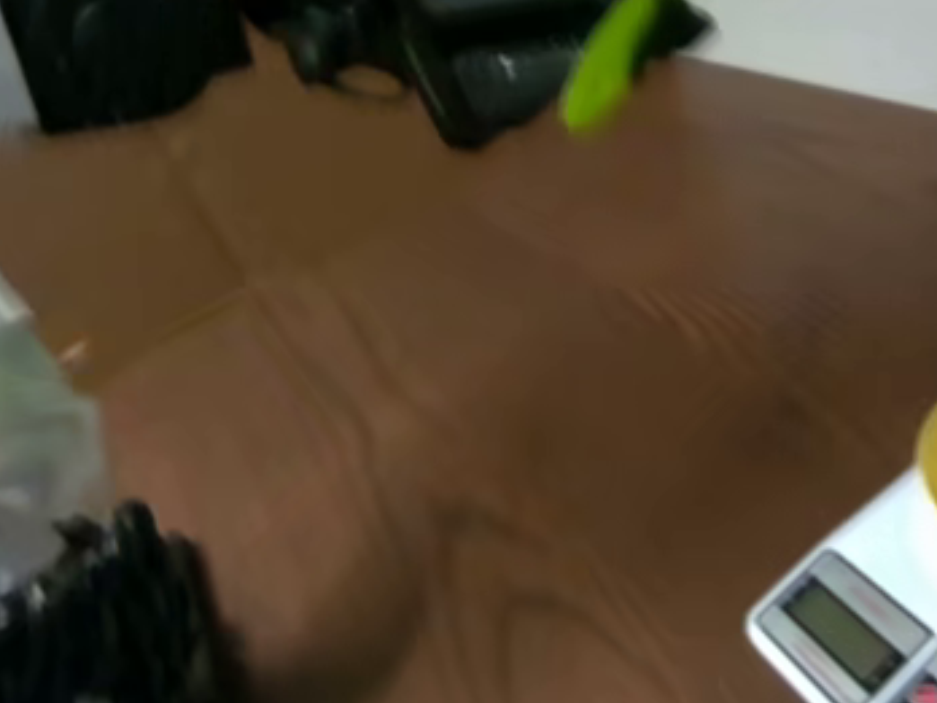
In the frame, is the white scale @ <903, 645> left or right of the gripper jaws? right
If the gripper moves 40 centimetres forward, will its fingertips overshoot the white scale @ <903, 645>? yep
